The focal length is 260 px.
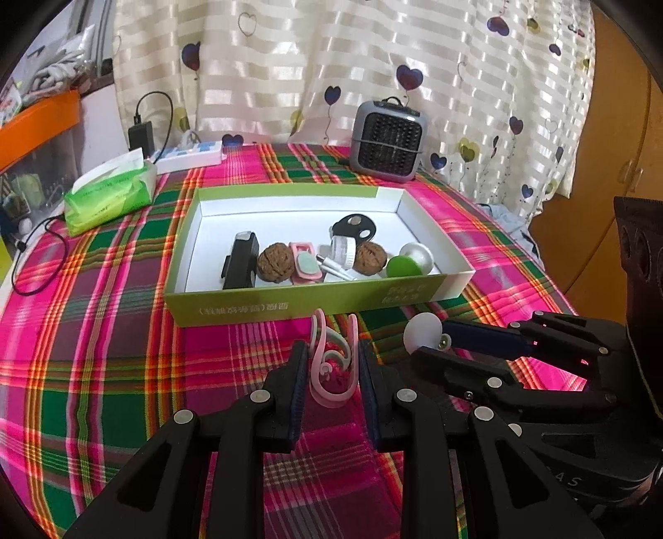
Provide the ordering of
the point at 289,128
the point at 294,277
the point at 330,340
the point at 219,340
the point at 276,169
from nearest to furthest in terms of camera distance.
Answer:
the point at 330,340
the point at 219,340
the point at 294,277
the point at 276,169
the point at 289,128

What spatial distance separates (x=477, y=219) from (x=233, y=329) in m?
0.399

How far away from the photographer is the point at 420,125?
332 millimetres

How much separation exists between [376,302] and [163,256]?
0.644 feet

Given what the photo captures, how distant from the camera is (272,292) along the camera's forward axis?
0.499ft

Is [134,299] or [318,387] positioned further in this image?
[134,299]

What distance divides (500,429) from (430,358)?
61mm

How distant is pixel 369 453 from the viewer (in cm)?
12.0

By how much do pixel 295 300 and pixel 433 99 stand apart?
0.585m

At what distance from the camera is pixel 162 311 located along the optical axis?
16.3 centimetres

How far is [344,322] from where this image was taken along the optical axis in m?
0.185

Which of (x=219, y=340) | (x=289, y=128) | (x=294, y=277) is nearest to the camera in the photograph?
(x=219, y=340)

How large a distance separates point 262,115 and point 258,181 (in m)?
0.210

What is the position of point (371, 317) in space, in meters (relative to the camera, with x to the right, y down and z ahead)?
(0.030, 0.028, 0.192)

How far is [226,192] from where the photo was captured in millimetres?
238

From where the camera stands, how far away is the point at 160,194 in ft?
0.924

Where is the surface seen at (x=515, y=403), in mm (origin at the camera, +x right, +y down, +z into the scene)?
(71, 47, 71)

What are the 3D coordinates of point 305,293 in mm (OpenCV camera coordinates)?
(-17, 8, 160)

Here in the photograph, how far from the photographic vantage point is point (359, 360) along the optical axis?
0.108 metres

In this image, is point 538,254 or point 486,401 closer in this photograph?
point 486,401

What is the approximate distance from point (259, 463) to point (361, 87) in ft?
1.961

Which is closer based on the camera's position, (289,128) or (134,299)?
(134,299)

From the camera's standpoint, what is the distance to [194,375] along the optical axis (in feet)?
0.445
